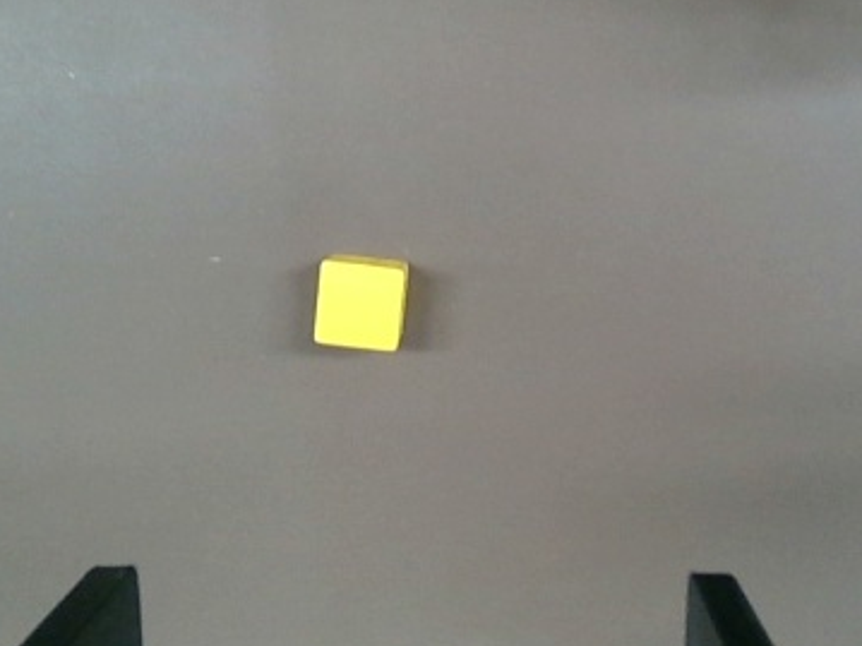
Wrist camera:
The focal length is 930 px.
Looking at this frame, how far are the fingertips from the small bright yellow block?
Answer: My estimate: 0.386 m.
